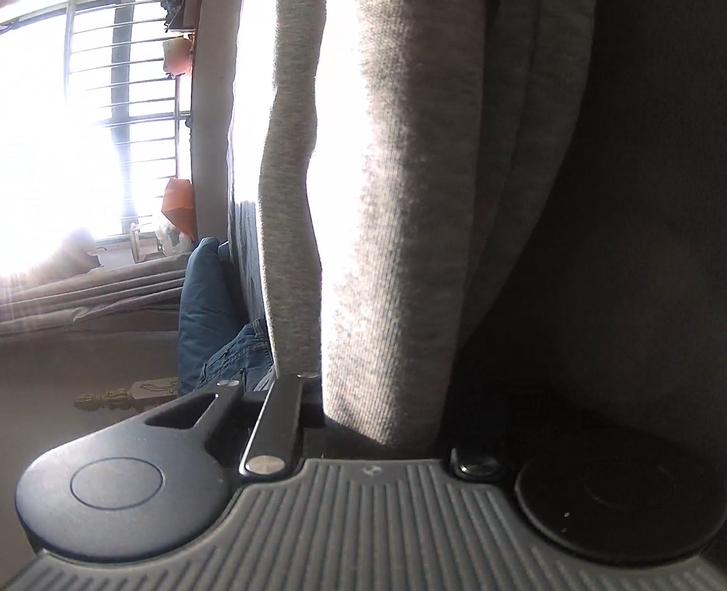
From the viewpoint of this photo, the spot at pixel (142, 167) is 73.8 in away.
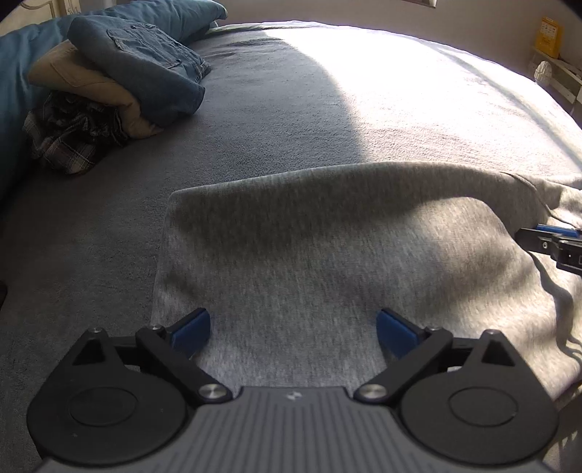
From the viewpoint of this photo, the spot at pixel (72, 158) is 9.7 in away.
